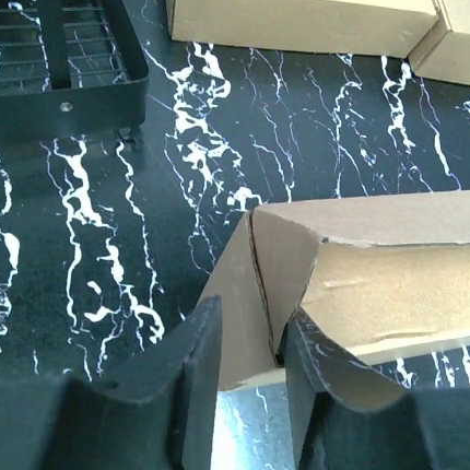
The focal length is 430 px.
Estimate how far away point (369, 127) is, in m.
0.431
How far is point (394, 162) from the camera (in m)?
0.425
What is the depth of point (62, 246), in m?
0.315
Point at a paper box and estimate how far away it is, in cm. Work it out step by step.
Location: (315, 21)
Endpoints: (168, 23), (433, 23)
Apparent size = 433 - 168 = 265 px
Actual size ≈ 26.3 cm
Depth = focal length · actual size / apparent size = 430 · 26.3 / 265 = 42.7 cm
